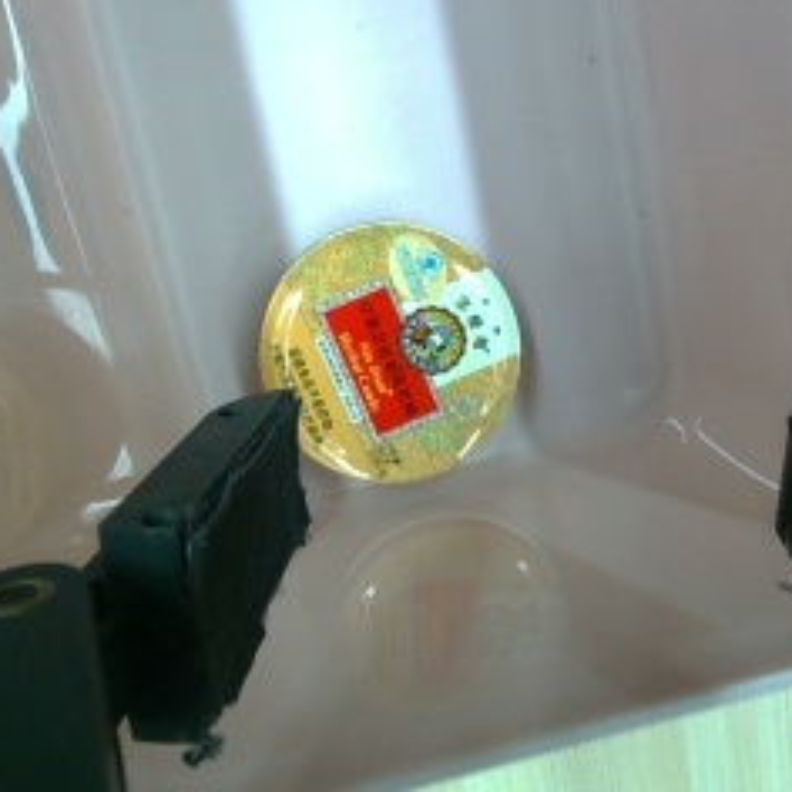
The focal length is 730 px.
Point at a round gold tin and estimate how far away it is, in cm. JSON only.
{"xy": [390, 350], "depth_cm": 19.2}
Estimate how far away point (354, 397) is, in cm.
19.3
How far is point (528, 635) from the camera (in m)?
0.131
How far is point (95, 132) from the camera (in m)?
0.196
